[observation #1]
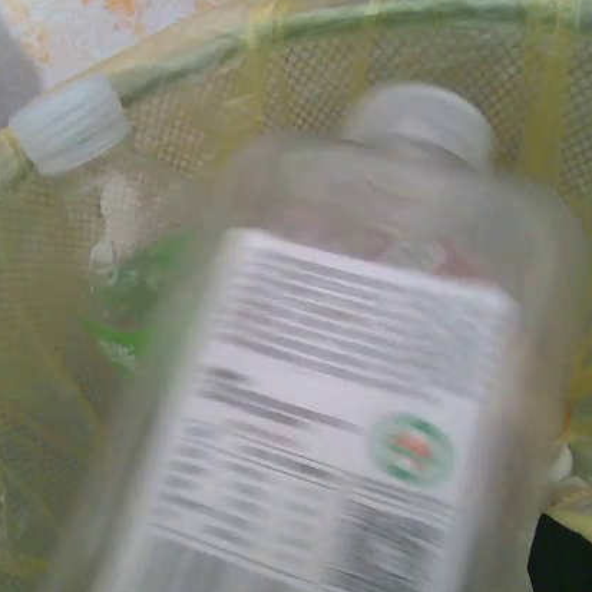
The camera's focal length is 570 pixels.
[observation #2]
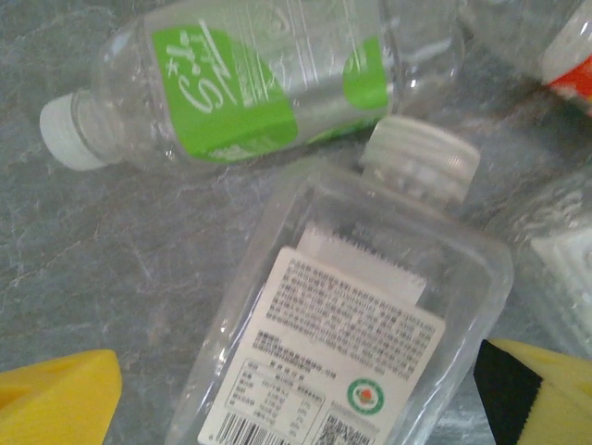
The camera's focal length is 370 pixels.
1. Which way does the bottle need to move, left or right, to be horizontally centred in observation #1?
left
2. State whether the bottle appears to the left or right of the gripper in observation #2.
left
